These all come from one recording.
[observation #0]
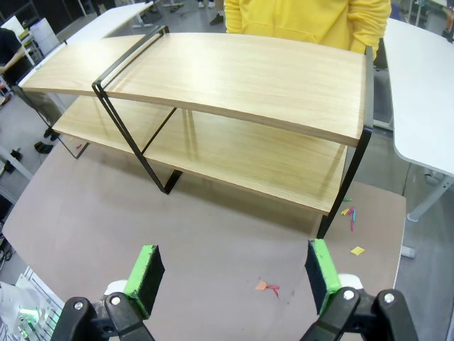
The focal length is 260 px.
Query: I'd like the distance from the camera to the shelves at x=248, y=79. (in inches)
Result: ~13.1 inches
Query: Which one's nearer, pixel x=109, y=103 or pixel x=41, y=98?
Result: Pixel x=109, y=103
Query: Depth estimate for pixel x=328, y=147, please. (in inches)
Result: ~18.6 inches
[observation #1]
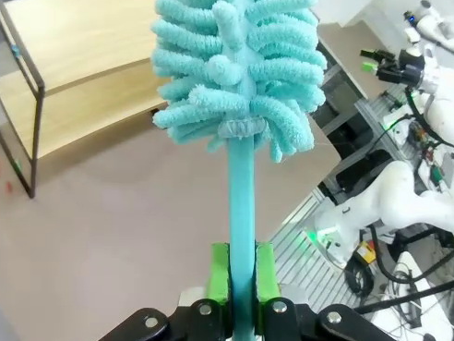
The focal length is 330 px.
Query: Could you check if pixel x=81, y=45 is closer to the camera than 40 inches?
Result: Yes
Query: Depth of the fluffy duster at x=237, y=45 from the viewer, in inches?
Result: ~4.5 inches
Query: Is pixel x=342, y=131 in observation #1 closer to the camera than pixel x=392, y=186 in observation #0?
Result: No
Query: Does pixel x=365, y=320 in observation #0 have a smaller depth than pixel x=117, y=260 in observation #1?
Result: Yes
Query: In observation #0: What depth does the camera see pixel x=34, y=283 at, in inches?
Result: ~27.6 inches
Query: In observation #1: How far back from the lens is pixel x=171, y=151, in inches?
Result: ~34.3 inches
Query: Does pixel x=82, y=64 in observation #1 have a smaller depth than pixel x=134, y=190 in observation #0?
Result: Yes
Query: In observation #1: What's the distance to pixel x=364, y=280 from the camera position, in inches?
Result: ~48.2 inches
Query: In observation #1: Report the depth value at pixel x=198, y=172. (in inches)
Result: ~34.9 inches
